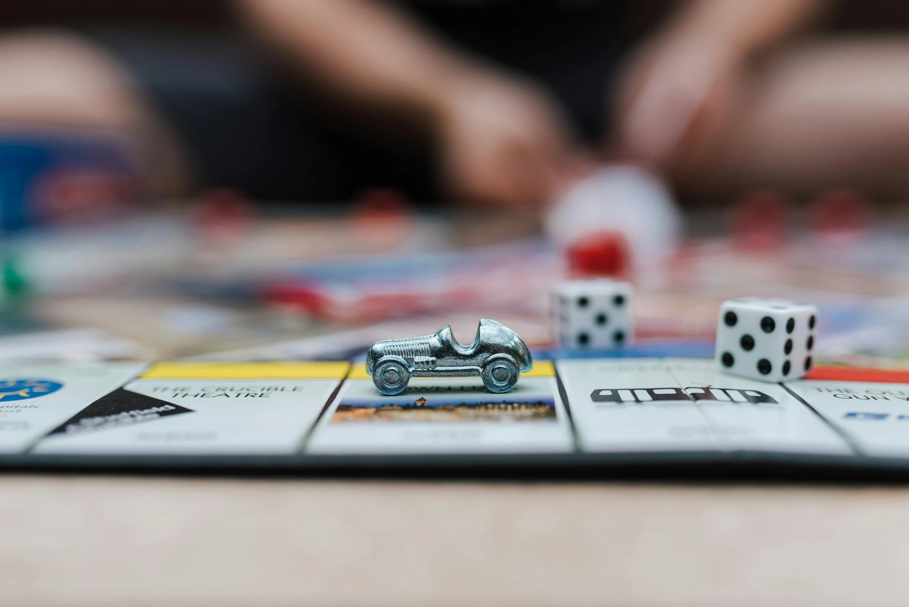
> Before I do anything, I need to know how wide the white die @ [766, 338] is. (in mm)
16 mm.
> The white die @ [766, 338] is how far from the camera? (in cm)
17.6 cm.
